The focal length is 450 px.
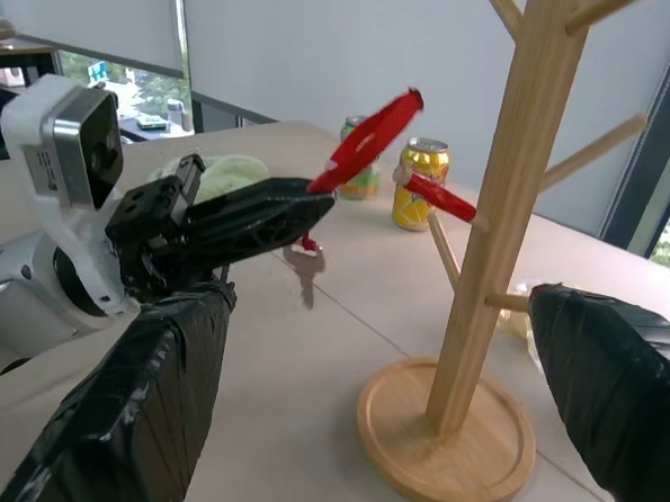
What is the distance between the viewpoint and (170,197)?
0.679ft

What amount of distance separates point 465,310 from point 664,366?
0.688 ft

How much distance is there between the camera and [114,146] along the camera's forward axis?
0.191 meters

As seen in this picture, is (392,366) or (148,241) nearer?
(148,241)

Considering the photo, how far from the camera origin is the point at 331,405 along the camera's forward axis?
333 millimetres

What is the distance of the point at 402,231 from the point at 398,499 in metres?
0.365

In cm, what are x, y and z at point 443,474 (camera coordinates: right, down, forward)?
(6.9, 14.3, 27.9)

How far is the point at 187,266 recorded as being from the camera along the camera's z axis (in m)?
0.209

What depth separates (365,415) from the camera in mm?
316

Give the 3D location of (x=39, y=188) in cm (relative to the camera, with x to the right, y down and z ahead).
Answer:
(-11.7, -2.5, 17.4)

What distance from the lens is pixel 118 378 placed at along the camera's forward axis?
6.1cm

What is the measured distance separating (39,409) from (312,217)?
256 mm

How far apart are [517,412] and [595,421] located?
0.276 metres

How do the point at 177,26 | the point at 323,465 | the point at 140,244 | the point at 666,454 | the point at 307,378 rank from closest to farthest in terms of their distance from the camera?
1. the point at 666,454
2. the point at 140,244
3. the point at 323,465
4. the point at 307,378
5. the point at 177,26

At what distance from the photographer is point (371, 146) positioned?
186 mm

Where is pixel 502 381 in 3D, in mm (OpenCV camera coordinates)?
(141, 109, 370)

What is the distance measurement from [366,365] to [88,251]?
0.243 m

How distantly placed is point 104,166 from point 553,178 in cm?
22.2

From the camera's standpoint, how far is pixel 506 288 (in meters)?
0.261

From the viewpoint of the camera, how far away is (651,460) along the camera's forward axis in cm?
6.3

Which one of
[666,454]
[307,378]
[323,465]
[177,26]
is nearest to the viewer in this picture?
[666,454]

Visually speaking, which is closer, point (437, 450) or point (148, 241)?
point (148, 241)

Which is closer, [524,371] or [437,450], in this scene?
[437,450]
